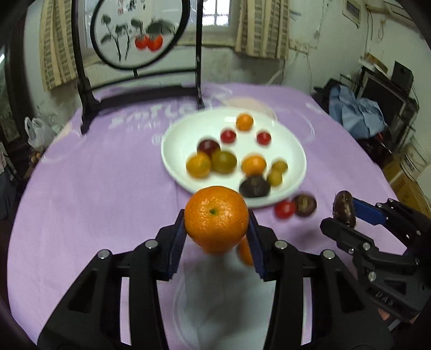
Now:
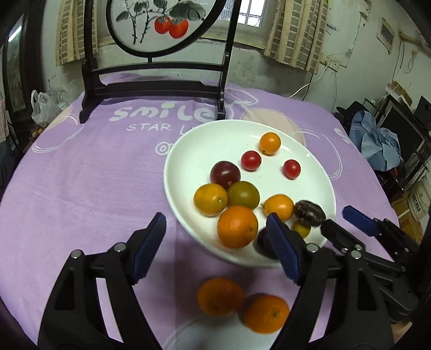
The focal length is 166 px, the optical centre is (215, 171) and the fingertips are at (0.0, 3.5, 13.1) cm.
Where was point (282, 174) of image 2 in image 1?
[256, 143]
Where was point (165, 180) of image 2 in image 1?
[164, 159]
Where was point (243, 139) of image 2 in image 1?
[220, 122]
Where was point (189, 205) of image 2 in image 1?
[184, 173]
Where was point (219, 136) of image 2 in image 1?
[201, 123]
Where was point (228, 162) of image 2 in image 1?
[209, 139]
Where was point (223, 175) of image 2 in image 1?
[206, 149]
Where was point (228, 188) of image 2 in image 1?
[211, 157]
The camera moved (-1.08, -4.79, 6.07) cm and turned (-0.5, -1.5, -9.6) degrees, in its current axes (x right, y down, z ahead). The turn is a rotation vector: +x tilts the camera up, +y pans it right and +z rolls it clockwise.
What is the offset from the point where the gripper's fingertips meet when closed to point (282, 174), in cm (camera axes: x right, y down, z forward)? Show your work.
Same point in image 1: (256, 143)
Lens distortion: small
Without the rotation = (256, 143) rotated by (0.5, 1.5, 9.6) degrees = (265, 149)
Parallax in y = 149 - 174 = -25 px
Pixels from centre = 149 - 171 = -22 px
Depth = (focal length * move down - pixels from centre * move ahead) / parallax = (166 * (-4.79) - (-22) * 6.07) / (-25) = (-795.14 - (-133.54)) / (-25) = -661.6 / (-25) = 26.5 cm
Right of the camera: about 11.3 cm
Down from the camera: about 0.6 cm
Offset = (right, down, depth) - fingertips = (11.3, 0.6, 26.5) - (0.0, 3.5, 13.1) = (11.3, -2.9, 13.4) cm
Between the fingers? no
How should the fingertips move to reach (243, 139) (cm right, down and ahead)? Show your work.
Same point in image 1: (220, 122)
Lens distortion: small
Without the rotation = (220, 122) rotated by (0.5, 1.5, 9.6) degrees = (233, 122)
Parallax in y = 122 - 139 = -17 px
Pixels from centre = 122 - 171 = -49 px
Depth = (focal length * move down - pixels from centre * move ahead) / parallax = (166 * (-4.79) - (-49) * 6.07) / (-17) = (-795.14 - (-297.43)) / (-17) = -497.71 / (-17) = 29.3 cm
Right of the camera: about 5.0 cm
Down from the camera: about -5.8 cm
Offset = (right, down, depth) - fingertips = (5.0, -5.8, 29.3) - (0.0, 3.5, 13.1) = (5.0, -9.3, 16.2) cm
Between the fingers? no
